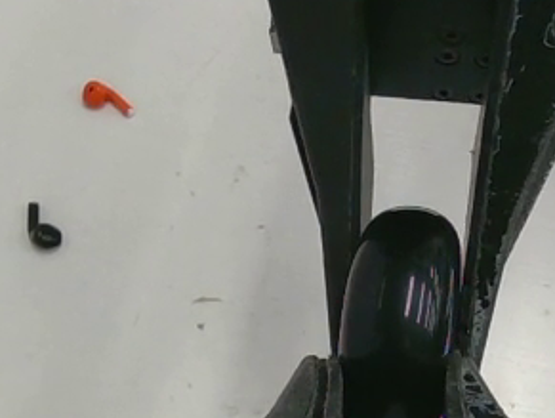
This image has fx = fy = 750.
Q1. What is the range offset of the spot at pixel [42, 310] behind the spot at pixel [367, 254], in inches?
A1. 12.1 inches

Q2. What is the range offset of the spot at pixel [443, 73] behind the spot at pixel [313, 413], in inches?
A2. 3.1 inches

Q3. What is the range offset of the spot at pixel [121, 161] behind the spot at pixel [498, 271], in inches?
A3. 13.2 inches

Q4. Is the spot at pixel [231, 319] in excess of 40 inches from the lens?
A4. nope

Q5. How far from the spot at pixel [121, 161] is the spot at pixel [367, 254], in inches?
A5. 14.5 inches

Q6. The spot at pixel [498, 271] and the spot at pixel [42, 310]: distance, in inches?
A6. 13.6 inches

